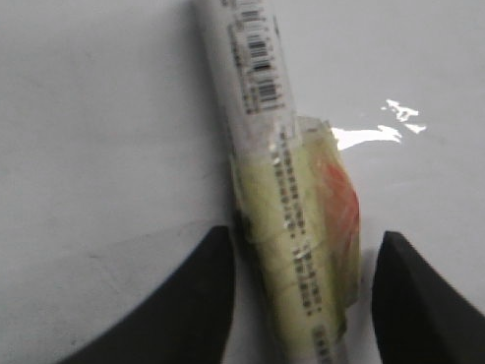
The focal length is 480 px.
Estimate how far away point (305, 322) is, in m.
0.102
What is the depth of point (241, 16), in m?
0.095
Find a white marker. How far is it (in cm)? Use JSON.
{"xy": [234, 12], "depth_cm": 9.5}
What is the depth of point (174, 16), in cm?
12.0
